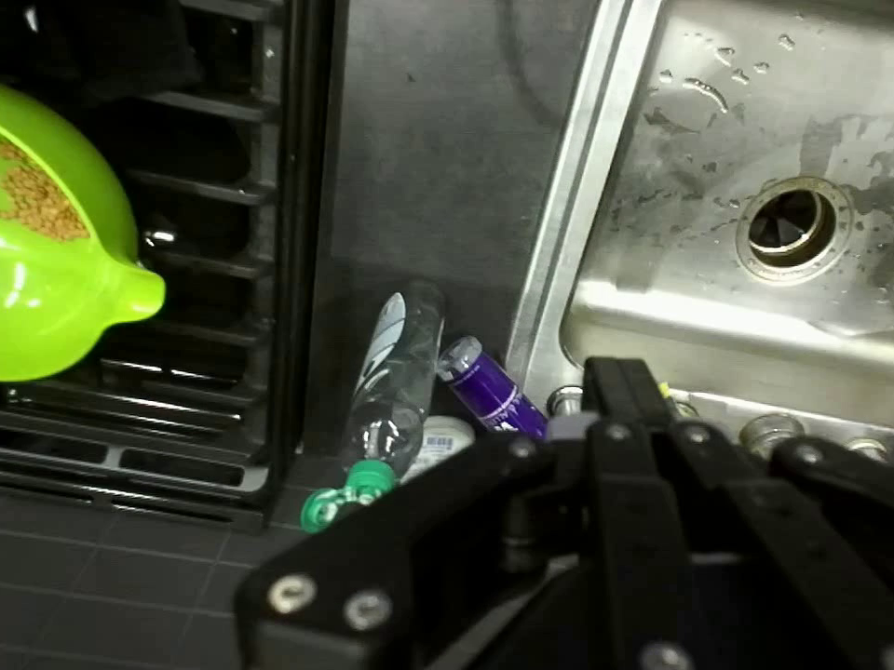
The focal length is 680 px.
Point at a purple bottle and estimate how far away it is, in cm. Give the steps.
Pixel: (483, 387)
Endpoints: (473, 412), (510, 379)
Apparent size = √((510 - 473)² + (412 - 379)²) = 50 px
True size ≈ 4.4 cm
Depth = focal length × true size / apparent size = 680 × 4.4 / 50 = 59.8 cm
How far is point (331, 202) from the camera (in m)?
0.56
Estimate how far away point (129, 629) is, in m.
0.52
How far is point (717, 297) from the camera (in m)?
0.74
